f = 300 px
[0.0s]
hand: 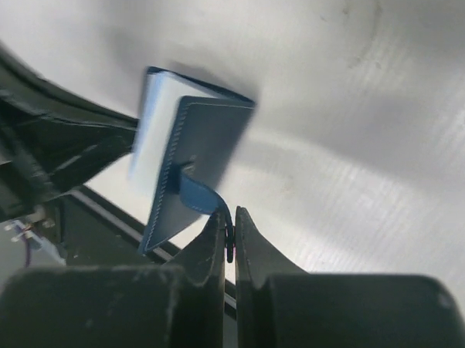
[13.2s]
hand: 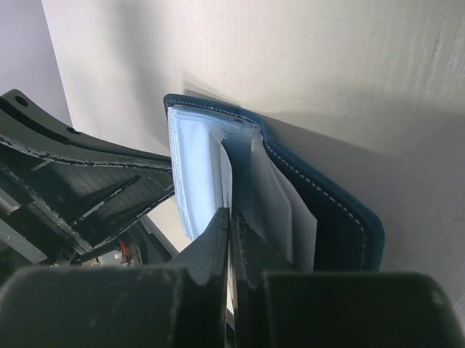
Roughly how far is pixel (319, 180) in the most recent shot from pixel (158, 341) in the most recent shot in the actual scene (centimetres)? 10
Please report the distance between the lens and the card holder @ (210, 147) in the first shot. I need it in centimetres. 19
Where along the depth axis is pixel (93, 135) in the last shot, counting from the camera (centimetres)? 42
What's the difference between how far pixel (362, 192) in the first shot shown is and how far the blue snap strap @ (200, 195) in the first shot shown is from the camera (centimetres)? 4
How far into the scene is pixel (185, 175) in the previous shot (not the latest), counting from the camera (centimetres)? 17
